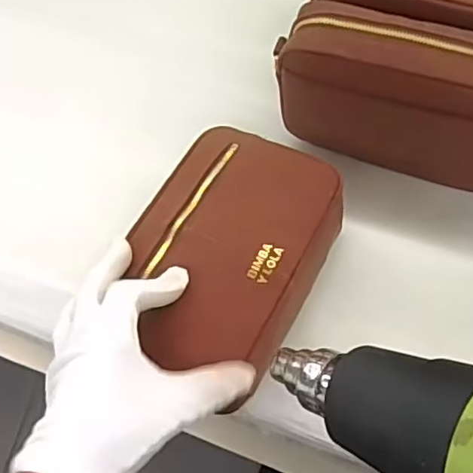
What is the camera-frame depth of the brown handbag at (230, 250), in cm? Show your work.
Opposite edges: (275, 143), (161, 368)
True size parallel to the image plane ≈ 17.7 cm
Size in the image = √((275 - 161)² + (368 - 143)²) = 252 px
Focal length ≈ 590 px
Distance from the camera = focal length × true size / size in the image = 590 × 17.7 / 252 = 41.4 cm
